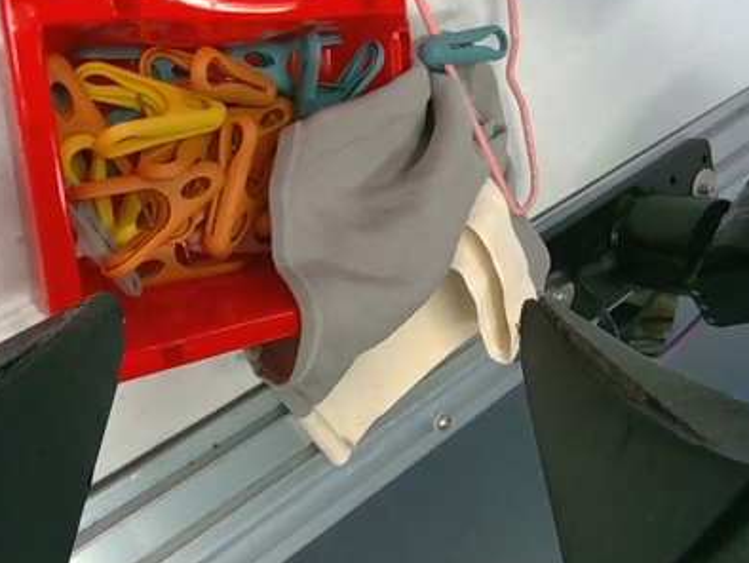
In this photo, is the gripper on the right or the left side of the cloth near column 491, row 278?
left
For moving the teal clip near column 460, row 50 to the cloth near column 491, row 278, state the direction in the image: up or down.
down
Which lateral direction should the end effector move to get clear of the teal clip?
left
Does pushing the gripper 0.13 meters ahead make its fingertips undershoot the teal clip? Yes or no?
yes
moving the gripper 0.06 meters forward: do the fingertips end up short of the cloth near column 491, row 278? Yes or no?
yes
